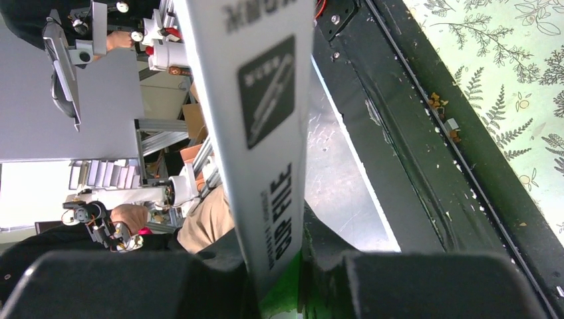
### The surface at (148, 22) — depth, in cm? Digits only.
126.0

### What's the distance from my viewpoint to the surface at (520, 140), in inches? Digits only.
11.0

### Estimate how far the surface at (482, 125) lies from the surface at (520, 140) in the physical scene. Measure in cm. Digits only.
4.3

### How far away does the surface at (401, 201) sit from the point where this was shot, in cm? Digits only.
38.3

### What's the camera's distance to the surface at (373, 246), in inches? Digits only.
16.7

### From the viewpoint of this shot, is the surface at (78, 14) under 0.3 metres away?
no

